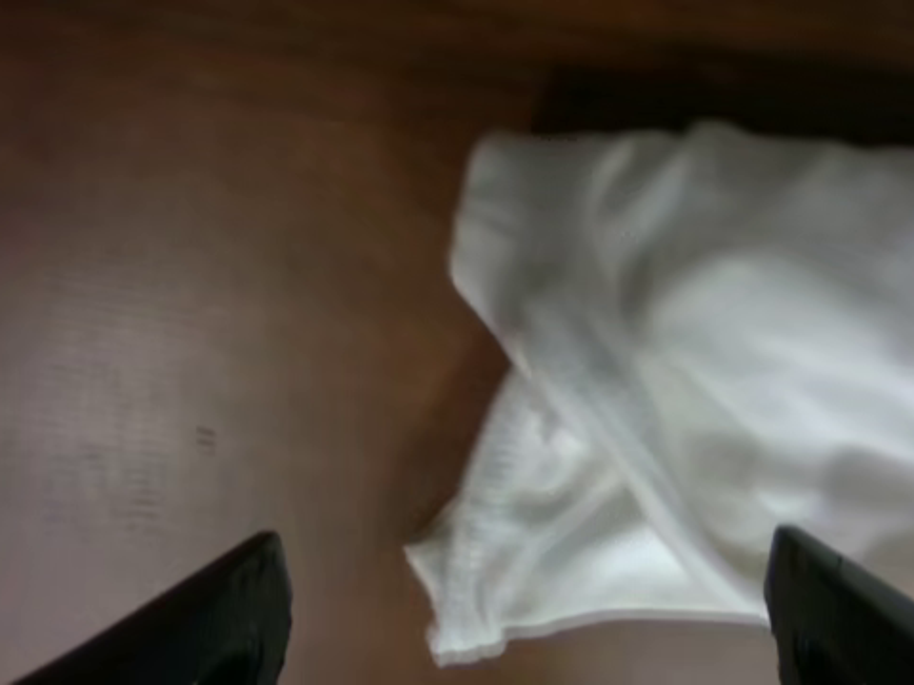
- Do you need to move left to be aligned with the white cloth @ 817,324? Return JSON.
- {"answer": false}
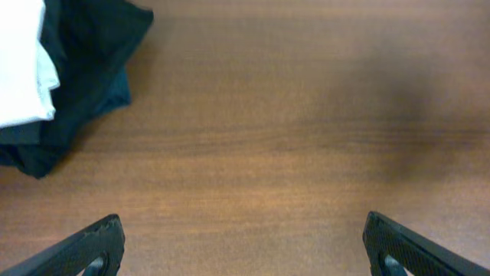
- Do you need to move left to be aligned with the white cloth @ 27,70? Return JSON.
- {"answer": true}
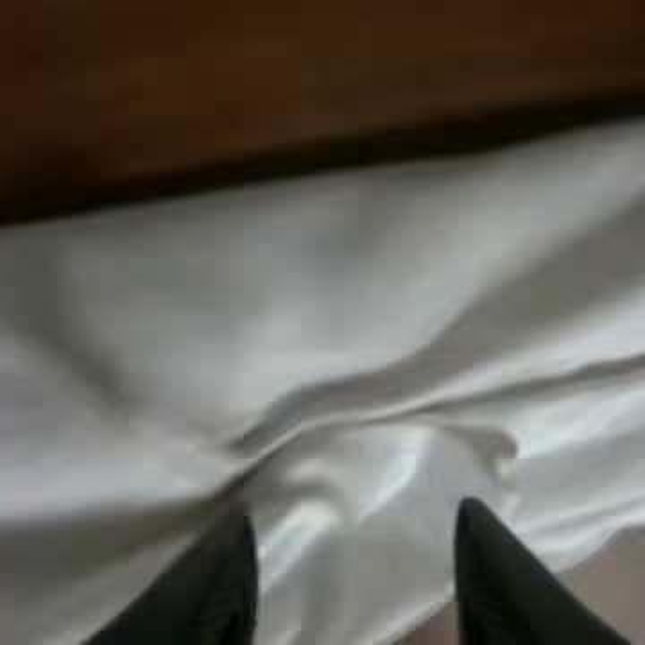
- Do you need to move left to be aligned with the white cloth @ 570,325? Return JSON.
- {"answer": false}
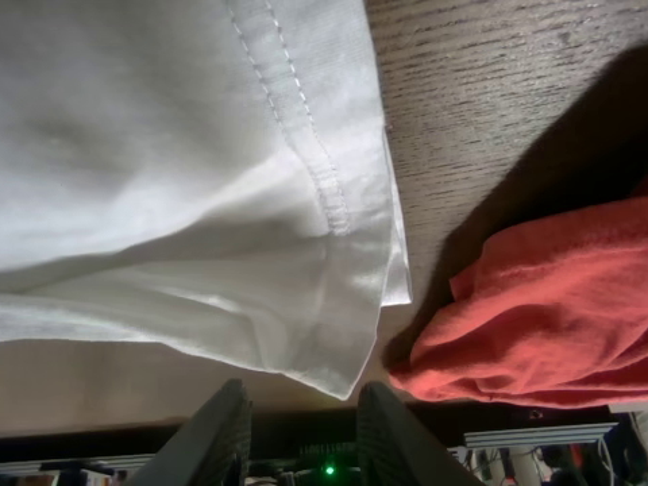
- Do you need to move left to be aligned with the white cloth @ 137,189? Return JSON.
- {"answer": true}
